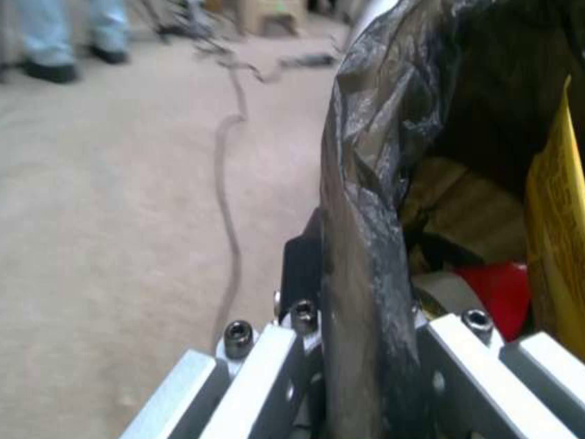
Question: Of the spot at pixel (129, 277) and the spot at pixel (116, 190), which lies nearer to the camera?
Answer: the spot at pixel (129, 277)

